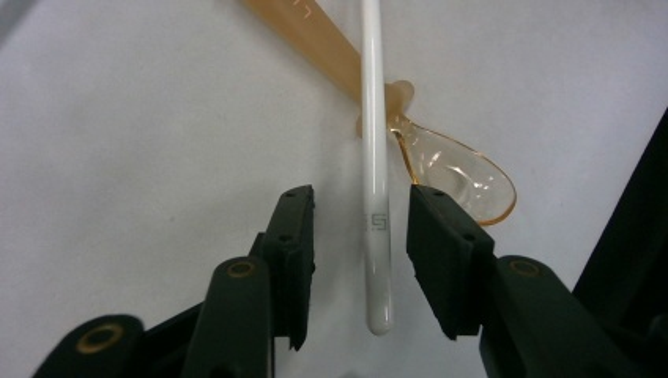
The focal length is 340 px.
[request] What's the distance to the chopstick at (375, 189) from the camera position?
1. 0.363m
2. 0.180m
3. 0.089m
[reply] 3.
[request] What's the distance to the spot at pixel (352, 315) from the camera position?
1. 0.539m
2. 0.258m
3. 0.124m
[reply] 3.
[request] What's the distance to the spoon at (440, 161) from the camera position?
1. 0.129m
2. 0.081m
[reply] 1.
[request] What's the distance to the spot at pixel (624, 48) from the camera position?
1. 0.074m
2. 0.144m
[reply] 2.
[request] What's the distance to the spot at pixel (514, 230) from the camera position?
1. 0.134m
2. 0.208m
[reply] 1.
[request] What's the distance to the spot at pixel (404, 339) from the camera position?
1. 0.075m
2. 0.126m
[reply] 2.
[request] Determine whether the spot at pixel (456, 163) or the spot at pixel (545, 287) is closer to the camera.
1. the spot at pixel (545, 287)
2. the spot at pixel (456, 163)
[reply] 1.
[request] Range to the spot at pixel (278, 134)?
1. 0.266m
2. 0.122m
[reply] 2.
